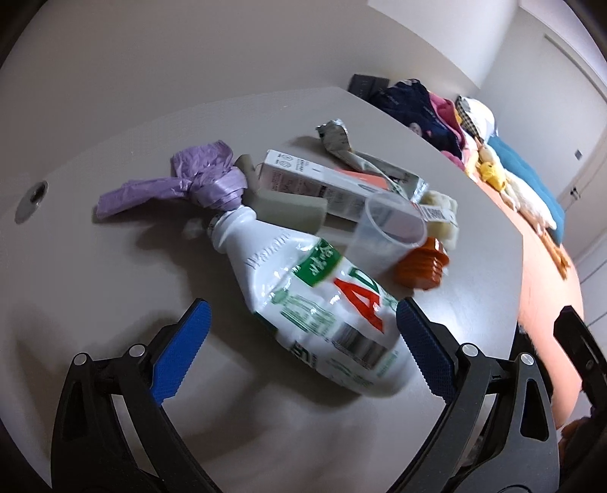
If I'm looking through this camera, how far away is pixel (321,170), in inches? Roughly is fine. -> Roughly 7 in.
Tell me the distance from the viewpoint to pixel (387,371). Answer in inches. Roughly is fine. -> It's 4 in away.
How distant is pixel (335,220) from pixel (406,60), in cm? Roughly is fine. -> Straight line: 68 cm.
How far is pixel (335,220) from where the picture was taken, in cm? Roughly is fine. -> Close to 20 cm.
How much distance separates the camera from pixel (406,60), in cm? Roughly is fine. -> Somewhere near 50 cm.
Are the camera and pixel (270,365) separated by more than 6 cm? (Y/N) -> Y.
